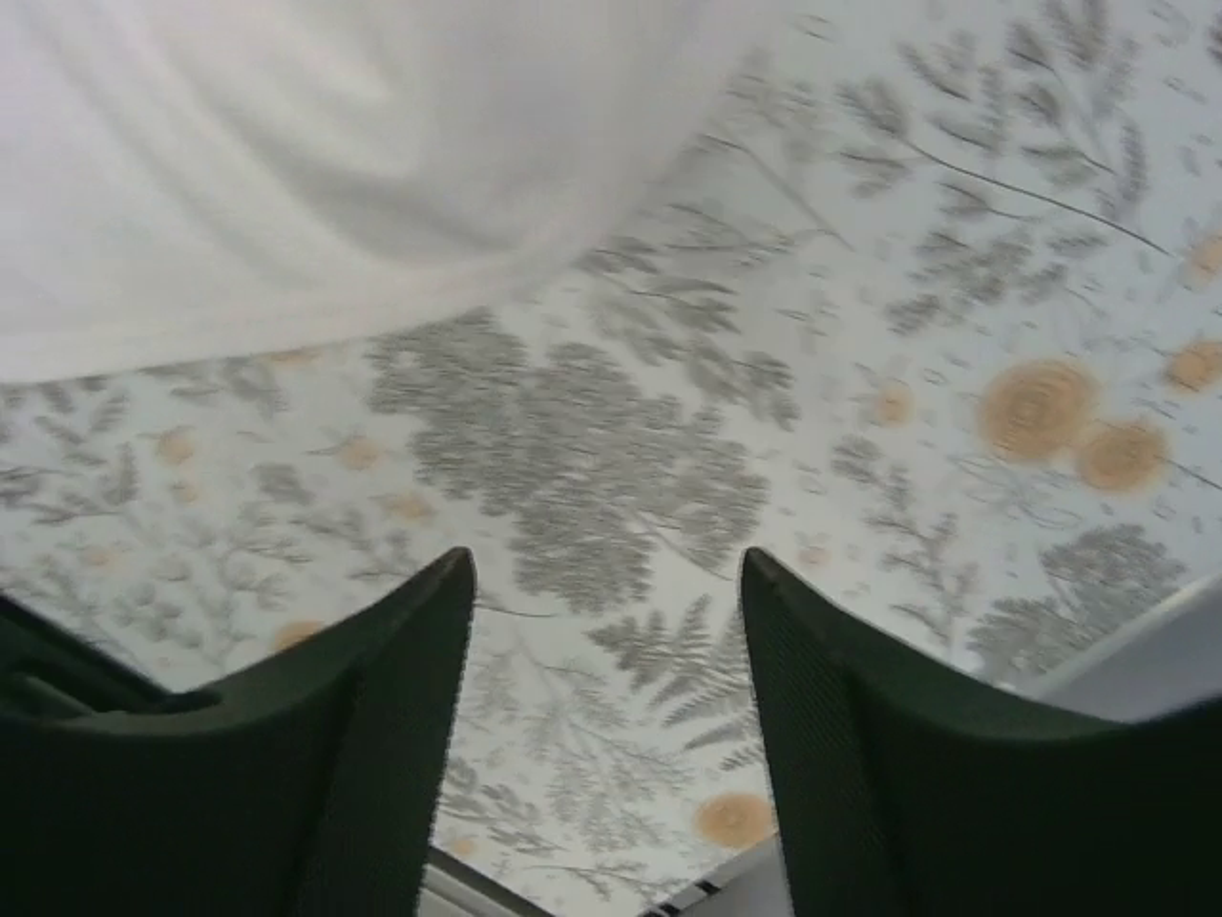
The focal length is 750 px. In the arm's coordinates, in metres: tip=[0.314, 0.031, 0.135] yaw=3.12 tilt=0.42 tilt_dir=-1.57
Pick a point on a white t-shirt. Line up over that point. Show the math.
White t-shirt: at (239, 176)
Where the gripper would land: (613, 365)
Offset right in the image ~ -0.118 m
Offset up in the image ~ 0.062 m
Image right, in the arm's axes = (cos(yaw), sin(yaw)) = (cos(3.12), sin(3.12)) = (-1.000, 0.022)
Image up, in the arm's axes = (-sin(yaw), cos(yaw)) = (-0.022, -1.000)
Move = offset right * image right + offset up * image up = -0.118 * (-1.000, 0.022) + 0.062 * (-0.022, -1.000) = (0.117, -0.065) m
Target = tip + move = (0.314, 0.031) + (0.117, -0.065) = (0.431, -0.034) m
Distance to move = sqrt(0.117**2 + (-0.065)**2) = 0.134 m
Lined up before moving (within 0.02 m)? 0.134 >= 0.02, so no
